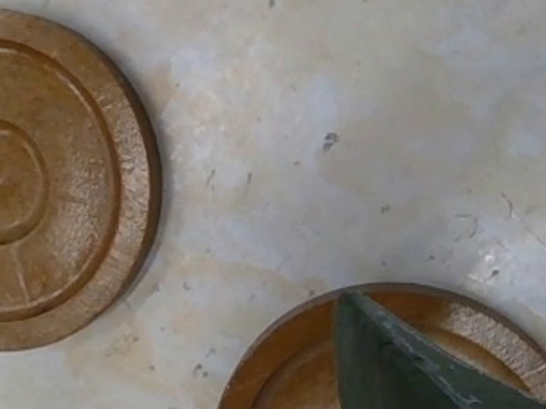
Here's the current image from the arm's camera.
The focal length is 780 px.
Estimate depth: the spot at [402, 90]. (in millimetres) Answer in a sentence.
The range from the camera to the spot at [402, 90] is 229 millimetres.
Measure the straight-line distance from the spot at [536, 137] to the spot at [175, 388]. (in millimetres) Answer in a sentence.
The segment joining the spot at [536, 137] and the spot at [175, 388] has a length of 133 millimetres.
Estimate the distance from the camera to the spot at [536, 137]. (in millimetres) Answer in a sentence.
From the viewpoint of this photo, the spot at [536, 137] is 226 millimetres away.
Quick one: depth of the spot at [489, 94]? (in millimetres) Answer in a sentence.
From where the picture was taken, the spot at [489, 94] is about 226 millimetres away.
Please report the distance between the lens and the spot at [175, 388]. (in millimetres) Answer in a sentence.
The distance from the camera to the spot at [175, 388] is 251 millimetres.
